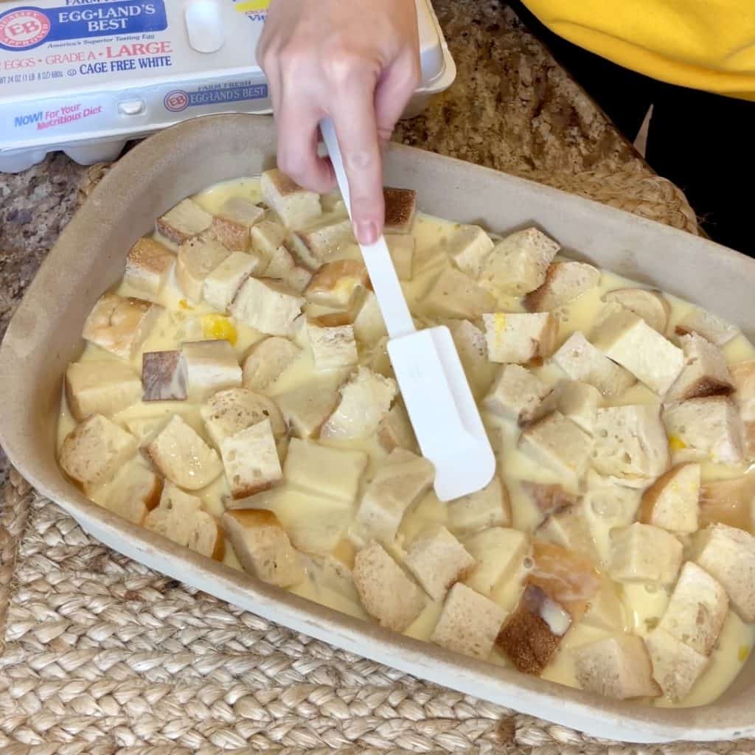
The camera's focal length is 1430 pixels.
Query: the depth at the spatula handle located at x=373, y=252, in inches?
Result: 30
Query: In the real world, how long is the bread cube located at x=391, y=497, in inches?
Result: 2
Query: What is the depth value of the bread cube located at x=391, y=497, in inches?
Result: 28
